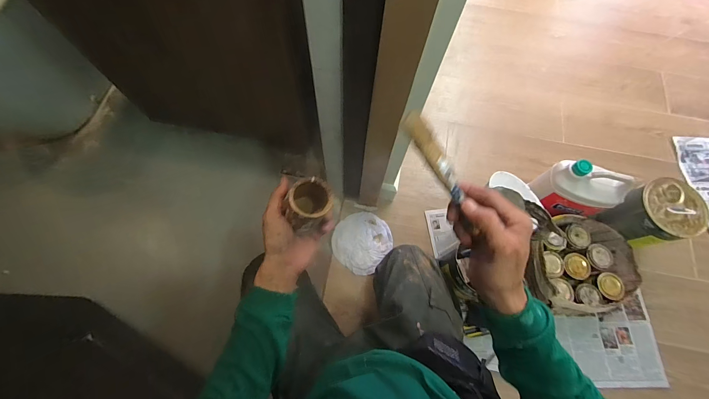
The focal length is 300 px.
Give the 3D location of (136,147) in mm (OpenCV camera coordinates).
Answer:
(-751, -179, 1051)

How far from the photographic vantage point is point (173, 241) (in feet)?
3.162

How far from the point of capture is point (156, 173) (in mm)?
1026

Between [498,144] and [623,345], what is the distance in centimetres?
72.0

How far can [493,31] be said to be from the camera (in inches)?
49.47

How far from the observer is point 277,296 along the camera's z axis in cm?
41.2

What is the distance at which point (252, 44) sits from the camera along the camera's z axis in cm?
66.3

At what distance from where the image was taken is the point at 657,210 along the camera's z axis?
2.692 ft

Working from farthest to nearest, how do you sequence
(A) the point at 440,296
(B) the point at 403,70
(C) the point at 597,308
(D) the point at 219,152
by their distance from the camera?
(D) the point at 219,152
(C) the point at 597,308
(A) the point at 440,296
(B) the point at 403,70

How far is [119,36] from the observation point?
0.743 meters

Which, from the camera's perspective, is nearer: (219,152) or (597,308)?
(597,308)

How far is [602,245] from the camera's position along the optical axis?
2.922 feet

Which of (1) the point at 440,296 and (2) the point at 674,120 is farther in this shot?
(2) the point at 674,120

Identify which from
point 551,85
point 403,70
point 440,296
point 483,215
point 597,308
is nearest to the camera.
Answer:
point 483,215

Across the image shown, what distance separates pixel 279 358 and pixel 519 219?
35.6 cm

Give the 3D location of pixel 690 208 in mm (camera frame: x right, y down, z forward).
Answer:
(893, 25, 810)

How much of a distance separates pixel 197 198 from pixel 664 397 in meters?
1.510

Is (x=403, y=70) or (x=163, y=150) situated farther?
(x=163, y=150)

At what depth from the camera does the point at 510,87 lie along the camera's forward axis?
1192 mm

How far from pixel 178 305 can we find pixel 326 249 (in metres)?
0.467

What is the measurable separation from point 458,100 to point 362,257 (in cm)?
69.9

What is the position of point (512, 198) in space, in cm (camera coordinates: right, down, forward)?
(35.7, -0.3, 69.0)

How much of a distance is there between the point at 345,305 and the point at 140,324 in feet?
1.952
